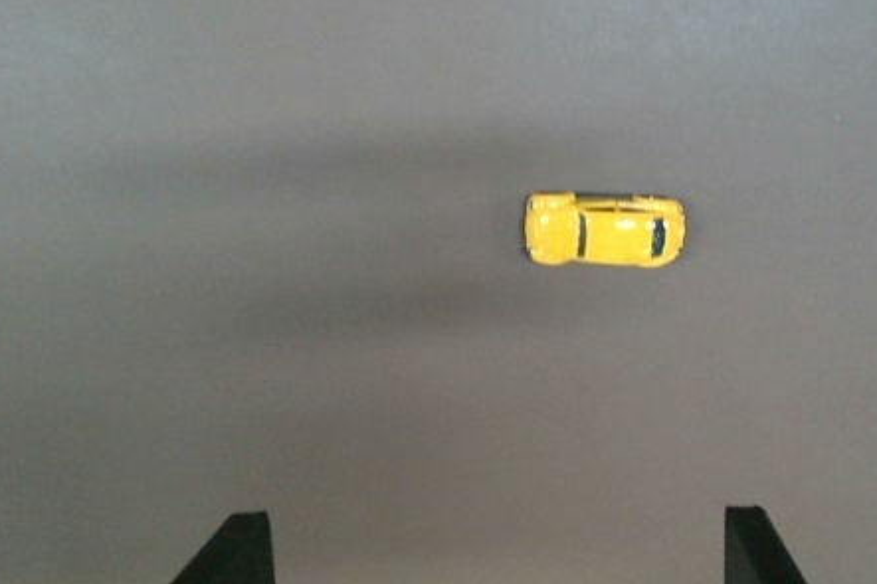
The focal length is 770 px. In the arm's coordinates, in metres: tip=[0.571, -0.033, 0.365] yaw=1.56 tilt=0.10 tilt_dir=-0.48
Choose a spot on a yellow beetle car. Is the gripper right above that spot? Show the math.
Yellow beetle car: pixel (590, 228)
Spot straight below the gripper: (556, 221)
Gap right in the picture ≈ 0.023 m
Gap up in the picture ≈ -0.004 m
Picture right, in the arm's axes = (cos(yaw), sin(yaw)) = (cos(1.56), sin(1.56)) = (0.011, 1.000)
Picture up, in the arm's axes = (-sin(yaw), cos(yaw)) = (-1.000, 0.011)
Move = gap right × picture right + gap up × picture up = 0.023 × (0.011, 1.000) + (-0.004) × (-1.000, 0.011) = (0.004, 0.023) m
New position = tip + move = (0.571, -0.033) + (0.004, 0.023) = (0.575, -0.010) m
Length of the move = √(0.004² + 0.023²) = 0.023 m
Lined up (within 0.02 m)? 0.023 ≥ 0.02, so no
